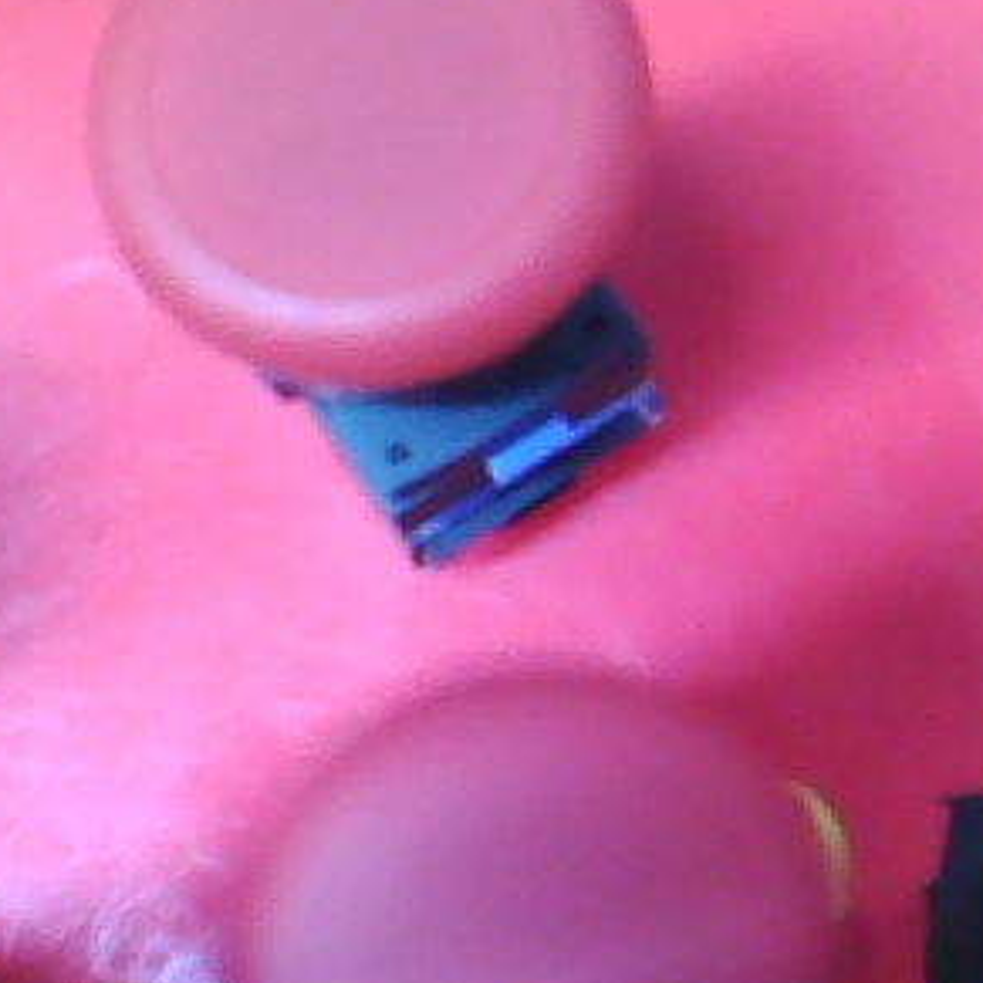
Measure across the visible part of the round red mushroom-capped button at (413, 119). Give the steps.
Physical size ≈ 3.7 cm
Opposite edges: (92, 119), (646, 119)
Size in pixels = 646 - 92 = 554 px
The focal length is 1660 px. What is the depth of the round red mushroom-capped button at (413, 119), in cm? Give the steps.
Distance = focal length · physical size / size in pixels = 1660 · 3.7 / 554 = 11.1 cm
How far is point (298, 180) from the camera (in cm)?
11.0
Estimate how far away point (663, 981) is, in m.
0.096
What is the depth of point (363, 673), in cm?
18.0
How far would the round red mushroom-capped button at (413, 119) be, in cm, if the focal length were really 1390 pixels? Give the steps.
Distance = focal length · physical size / size in pixels = 1390 · 3.7 / 554 = 9.3 cm
